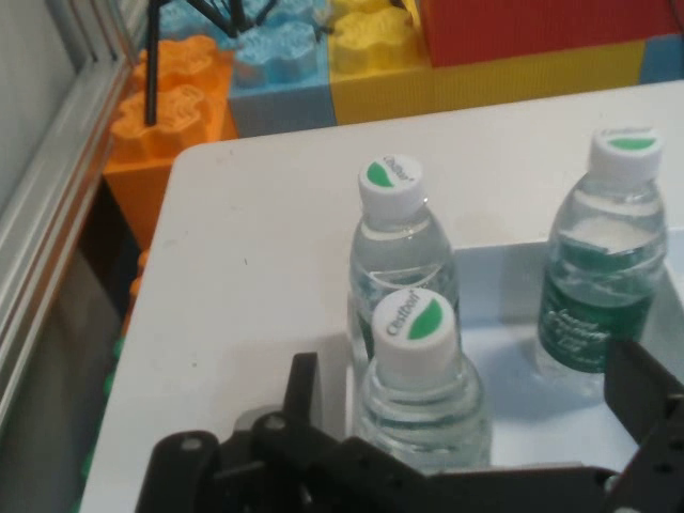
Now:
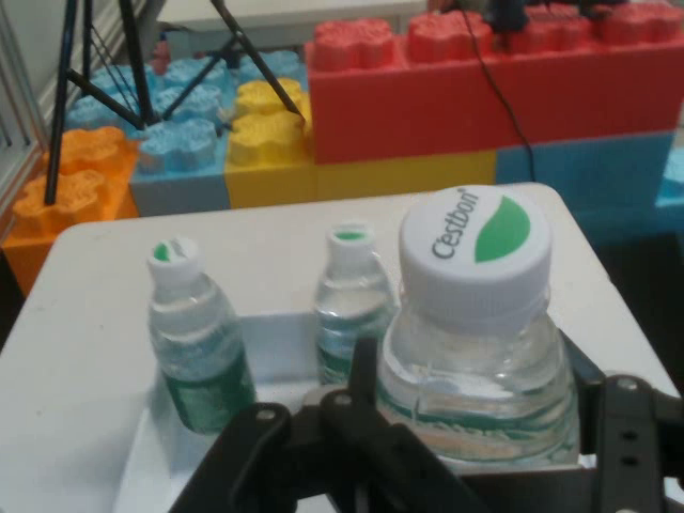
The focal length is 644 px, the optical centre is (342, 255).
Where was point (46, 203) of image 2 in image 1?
[147, 123]
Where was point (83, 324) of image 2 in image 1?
[223, 258]
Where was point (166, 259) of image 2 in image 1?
[387, 183]
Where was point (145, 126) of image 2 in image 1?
[238, 33]
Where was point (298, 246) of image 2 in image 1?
[450, 162]
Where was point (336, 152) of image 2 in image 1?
[457, 52]
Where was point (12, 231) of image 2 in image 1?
[111, 155]
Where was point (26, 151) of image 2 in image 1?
[114, 67]
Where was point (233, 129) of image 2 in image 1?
[335, 32]
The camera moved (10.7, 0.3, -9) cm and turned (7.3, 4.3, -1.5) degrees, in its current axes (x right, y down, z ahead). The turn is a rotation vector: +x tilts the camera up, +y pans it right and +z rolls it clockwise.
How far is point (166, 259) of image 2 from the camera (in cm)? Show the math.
Match in image 1: (387, 183)
Lens distortion: small
Without the rotation = (387, 183) rotated by (-7.3, -4.3, 1.5) degrees = (339, 266)
Disparity in x = 339 - 166 = 173 px
Pixels from centre = 339 - 342 = -3 px
Depth = (focal length × move right - pixels from centre × move ahead) / disparity = (644 × 10.7 - (-3) × (-9)) / 173 = (6890.8 - 27) / 173 = 6863.8 / 173 = 39.7 cm
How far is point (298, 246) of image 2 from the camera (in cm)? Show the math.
Match in image 1: (450, 162)
Lens distortion: small
Without the rotation = (450, 162) rotated by (-7.3, -4.3, 1.5) degrees = (401, 247)
Disparity in x = 401 - 298 = 103 px
Pixels from centre = 401 - 342 = 59 px
Depth = (focal length × move right - pixels from centre × move ahead) / disparity = (644 × 10.7 - 59 × (-9)) / 103 = (6890.8 - (-531)) / 103 = 7421.8 / 103 = 72.1 cm
